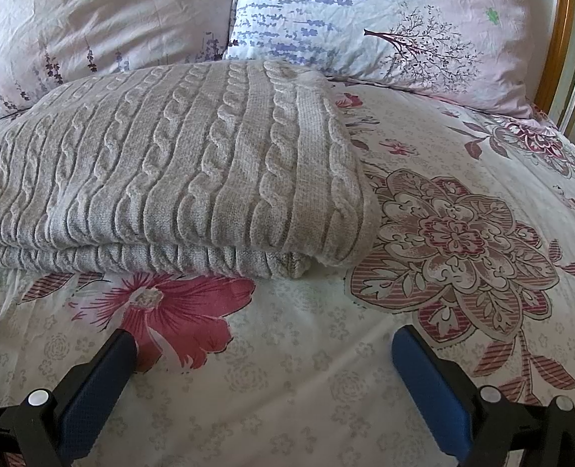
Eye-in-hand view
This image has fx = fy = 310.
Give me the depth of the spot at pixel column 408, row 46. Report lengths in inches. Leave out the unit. 10.6
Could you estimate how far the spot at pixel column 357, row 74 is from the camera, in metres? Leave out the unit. 0.307
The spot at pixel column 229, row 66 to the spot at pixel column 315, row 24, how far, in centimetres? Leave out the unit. 13.4
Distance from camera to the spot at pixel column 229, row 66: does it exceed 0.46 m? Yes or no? No
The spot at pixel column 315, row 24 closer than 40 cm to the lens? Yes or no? Yes
